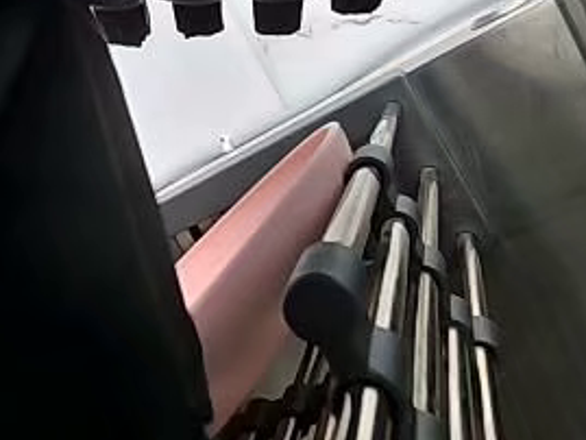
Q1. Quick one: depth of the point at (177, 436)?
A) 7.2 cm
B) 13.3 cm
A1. A) 7.2 cm

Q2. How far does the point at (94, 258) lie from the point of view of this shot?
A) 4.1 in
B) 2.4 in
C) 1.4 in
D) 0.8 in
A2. B) 2.4 in

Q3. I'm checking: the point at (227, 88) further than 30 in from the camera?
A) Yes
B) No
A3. B) No

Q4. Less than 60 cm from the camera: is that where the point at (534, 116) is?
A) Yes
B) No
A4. A) Yes

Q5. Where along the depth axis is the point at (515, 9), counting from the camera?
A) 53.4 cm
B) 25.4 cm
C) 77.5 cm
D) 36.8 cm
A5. B) 25.4 cm

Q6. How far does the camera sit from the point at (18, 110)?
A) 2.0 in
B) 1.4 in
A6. A) 2.0 in

